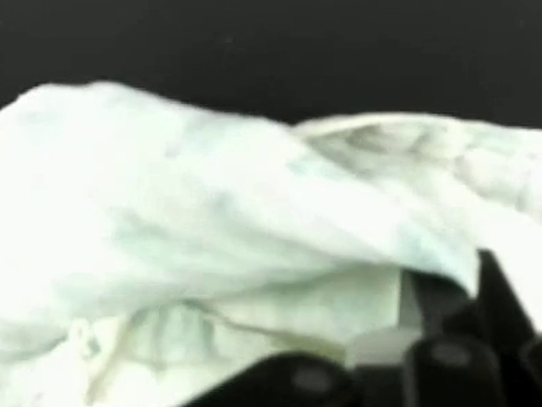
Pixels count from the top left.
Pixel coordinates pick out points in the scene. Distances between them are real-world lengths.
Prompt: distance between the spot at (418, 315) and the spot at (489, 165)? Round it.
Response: Around 0.05 m.

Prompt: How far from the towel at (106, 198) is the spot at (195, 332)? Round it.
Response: Around 0.04 m.

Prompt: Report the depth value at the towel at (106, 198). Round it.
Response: Around 0.18 m.

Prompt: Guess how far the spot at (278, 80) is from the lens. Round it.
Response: Around 0.20 m.

